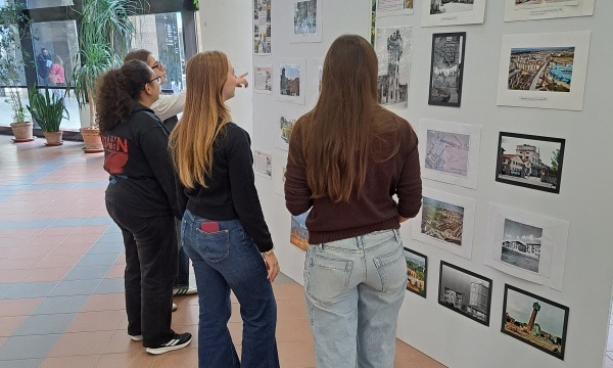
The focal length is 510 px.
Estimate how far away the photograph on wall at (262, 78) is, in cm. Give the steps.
Opposite edges: (262, 66), (262, 92)
Real span ≈ 17.3 cm
Span in pixels = 92 − 66 = 26 px
Depth = focal length × real span ÷ span in pixels = 510 × 17.3 ÷ 26 = 339.3 cm
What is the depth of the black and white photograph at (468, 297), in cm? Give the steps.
Opposite edges: (441, 260), (488, 325)
Real span ≈ 35.5 cm
Span in pixels = √((488 − 441)² + (325 − 260)²) = 80 px
Depth = focal length × real span ÷ span in pixels = 510 × 35.5 ÷ 80 = 226.3 cm
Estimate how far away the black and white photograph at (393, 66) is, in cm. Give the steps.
Opposite edges: (394, 26), (389, 106)
Real span ≈ 37.6 cm
Span in pixels = √((394 − 389)² + (106 − 26)²) = 80 px
Depth = focal length × real span ÷ span in pixels = 510 × 37.6 ÷ 80 = 239.7 cm
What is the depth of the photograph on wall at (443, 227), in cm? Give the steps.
Opposite edges: (412, 221), (472, 240)
Real span ≈ 28.1 cm
Span in pixels = √((472 − 412)² + (240 − 221)²) = 63 px
Depth = focal length × real span ÷ span in pixels = 510 × 28.1 ÷ 63 = 227.5 cm
